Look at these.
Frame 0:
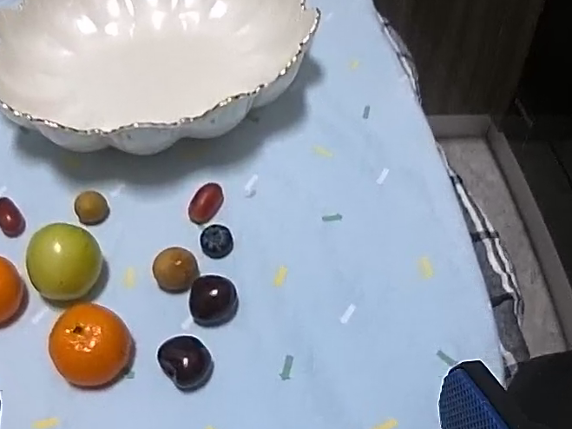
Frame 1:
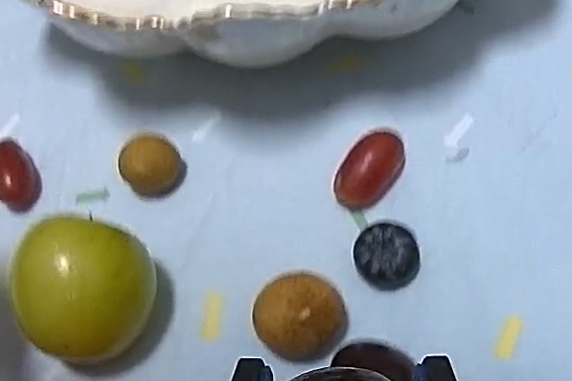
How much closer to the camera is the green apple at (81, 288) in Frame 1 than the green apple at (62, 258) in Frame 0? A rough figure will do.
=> 15 cm
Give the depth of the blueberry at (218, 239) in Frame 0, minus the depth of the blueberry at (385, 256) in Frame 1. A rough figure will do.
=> 16 cm
